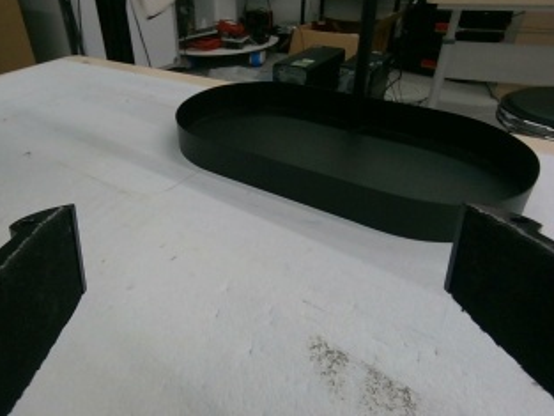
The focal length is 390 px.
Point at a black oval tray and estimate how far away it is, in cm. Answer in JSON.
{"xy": [386, 163], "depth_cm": 32.5}
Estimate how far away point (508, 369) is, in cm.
17.0
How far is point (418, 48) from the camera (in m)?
2.46
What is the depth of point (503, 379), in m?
0.17
